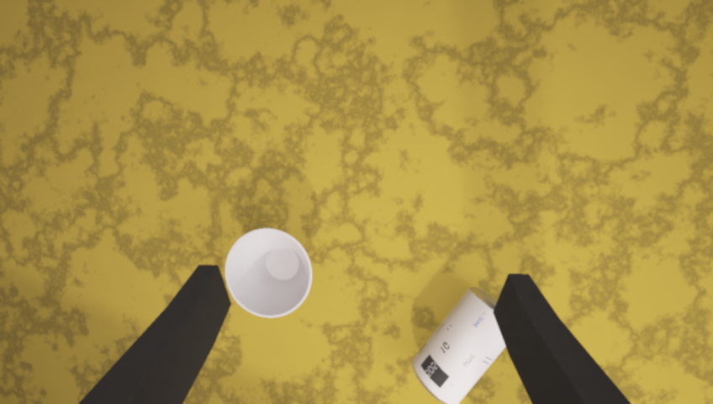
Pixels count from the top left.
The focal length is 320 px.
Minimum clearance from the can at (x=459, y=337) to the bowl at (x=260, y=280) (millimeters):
150
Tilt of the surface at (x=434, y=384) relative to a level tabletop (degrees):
22
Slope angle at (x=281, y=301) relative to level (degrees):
61
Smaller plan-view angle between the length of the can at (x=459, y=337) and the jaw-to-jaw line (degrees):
56
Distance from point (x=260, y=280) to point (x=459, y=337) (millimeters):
251
